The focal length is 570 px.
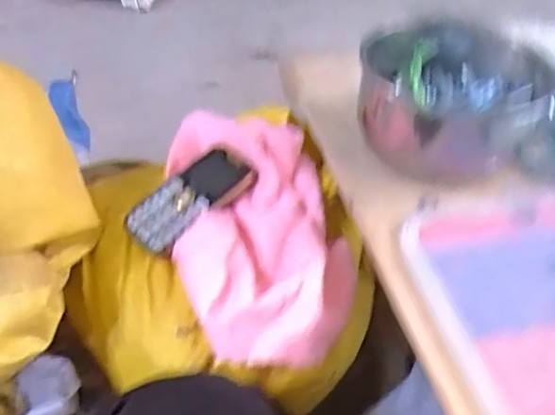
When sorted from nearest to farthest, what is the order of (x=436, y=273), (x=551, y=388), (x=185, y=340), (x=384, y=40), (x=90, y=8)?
(x=551, y=388), (x=436, y=273), (x=185, y=340), (x=384, y=40), (x=90, y=8)

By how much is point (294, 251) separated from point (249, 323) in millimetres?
77

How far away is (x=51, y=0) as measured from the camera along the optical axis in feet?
5.32

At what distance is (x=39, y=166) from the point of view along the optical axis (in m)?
0.44

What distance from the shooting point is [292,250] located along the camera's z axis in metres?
0.50

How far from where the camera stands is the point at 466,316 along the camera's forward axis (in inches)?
15.92

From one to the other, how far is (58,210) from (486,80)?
408 mm

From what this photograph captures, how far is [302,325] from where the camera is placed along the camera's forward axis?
449 millimetres

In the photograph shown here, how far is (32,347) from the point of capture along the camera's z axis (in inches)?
17.75

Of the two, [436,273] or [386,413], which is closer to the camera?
[436,273]

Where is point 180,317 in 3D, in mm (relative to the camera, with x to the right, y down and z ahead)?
(-81, 92, 480)

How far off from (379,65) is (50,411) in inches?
17.27

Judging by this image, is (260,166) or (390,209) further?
(260,166)

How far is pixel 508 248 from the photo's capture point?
453mm

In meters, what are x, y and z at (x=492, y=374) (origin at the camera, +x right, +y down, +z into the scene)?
(0.140, 0.109, 0.373)

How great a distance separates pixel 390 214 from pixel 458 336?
12.7 cm

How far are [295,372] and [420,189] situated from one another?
0.19 meters

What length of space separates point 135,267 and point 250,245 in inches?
4.11

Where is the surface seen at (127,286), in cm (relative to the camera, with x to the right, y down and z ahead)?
(-13.3, 7.0, 50.8)

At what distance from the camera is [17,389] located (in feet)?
1.74

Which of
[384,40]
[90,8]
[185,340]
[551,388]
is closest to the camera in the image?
[551,388]

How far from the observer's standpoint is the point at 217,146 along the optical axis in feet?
1.81

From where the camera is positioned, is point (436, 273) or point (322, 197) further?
point (322, 197)
